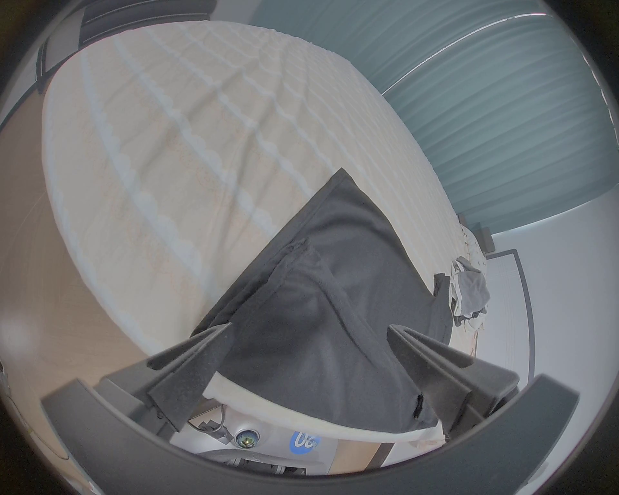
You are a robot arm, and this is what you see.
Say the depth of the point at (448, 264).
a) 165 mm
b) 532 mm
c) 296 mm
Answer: b)
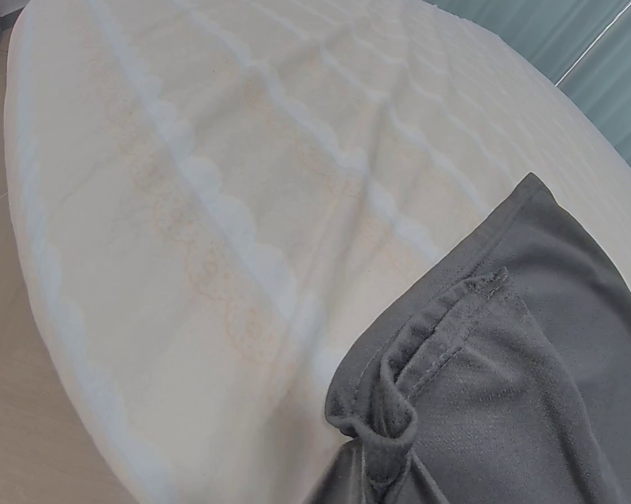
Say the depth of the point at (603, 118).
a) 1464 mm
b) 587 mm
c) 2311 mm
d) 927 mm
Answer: d)
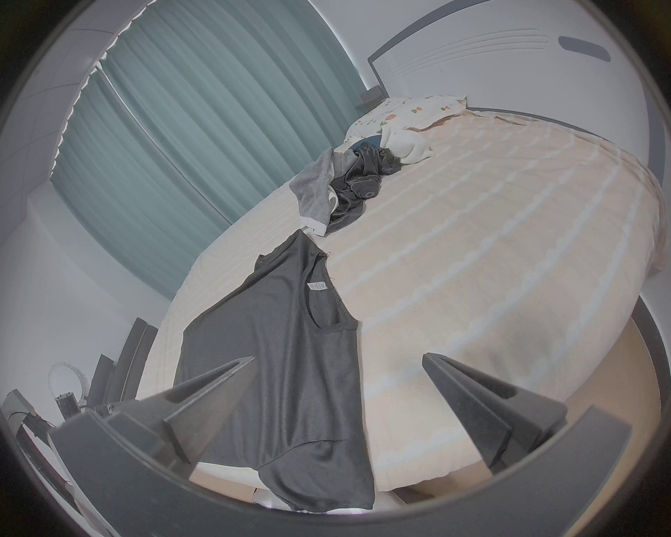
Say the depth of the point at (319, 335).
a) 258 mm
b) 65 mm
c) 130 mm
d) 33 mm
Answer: a)
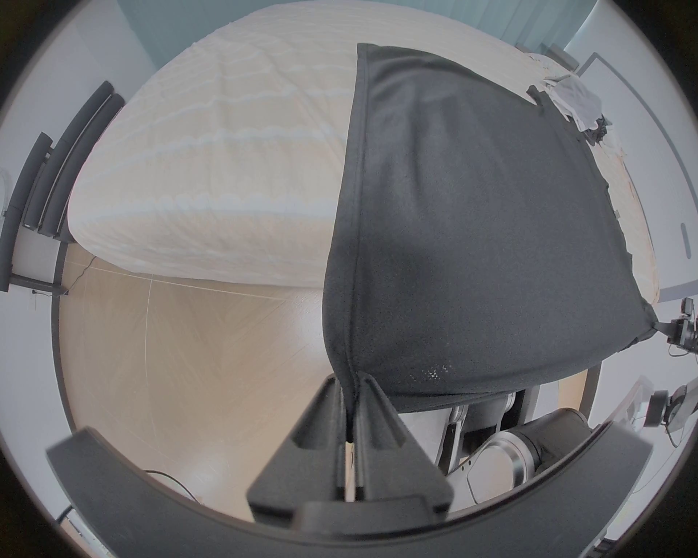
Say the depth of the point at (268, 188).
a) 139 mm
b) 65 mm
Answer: a)
